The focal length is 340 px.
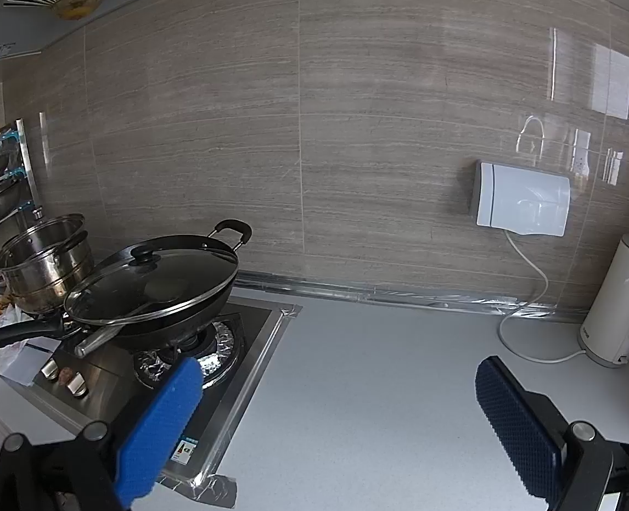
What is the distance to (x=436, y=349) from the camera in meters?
0.59

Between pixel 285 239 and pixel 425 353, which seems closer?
pixel 425 353

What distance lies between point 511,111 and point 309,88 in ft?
1.20

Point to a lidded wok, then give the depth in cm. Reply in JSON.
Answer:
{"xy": [153, 291], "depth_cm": 45.0}

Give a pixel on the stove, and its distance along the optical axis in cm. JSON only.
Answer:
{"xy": [224, 400], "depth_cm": 49.7}

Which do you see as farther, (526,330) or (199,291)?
(526,330)

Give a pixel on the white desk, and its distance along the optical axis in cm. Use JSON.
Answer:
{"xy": [372, 406], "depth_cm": 48.5}

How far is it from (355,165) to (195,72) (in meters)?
0.39

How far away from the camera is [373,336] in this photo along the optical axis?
0.63m

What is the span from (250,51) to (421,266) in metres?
0.55

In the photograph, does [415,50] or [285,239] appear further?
[285,239]

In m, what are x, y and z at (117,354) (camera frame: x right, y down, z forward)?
(-0.402, 0.193, 0.579)

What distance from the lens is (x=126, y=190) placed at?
0.77 meters

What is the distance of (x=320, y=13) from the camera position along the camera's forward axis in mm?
491

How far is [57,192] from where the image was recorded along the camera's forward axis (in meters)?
0.85

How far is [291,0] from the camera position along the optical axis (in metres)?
0.49

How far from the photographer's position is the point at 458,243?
0.63 meters

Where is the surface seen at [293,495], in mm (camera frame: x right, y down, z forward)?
(-33, 309, 358)

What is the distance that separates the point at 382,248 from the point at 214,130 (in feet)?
1.40

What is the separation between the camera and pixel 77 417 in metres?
0.43
